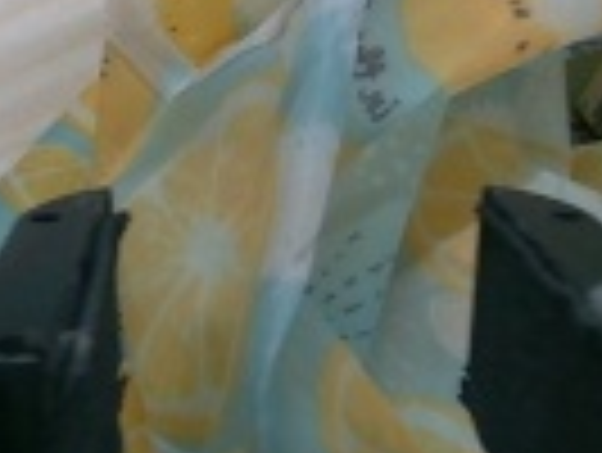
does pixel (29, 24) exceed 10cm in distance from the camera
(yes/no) yes
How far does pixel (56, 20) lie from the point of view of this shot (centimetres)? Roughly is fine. 21cm
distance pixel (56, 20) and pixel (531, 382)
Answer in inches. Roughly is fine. 6in
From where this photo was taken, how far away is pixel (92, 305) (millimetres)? 83mm
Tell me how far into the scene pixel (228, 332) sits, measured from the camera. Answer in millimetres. 116mm
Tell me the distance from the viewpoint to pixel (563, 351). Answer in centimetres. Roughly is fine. 8cm
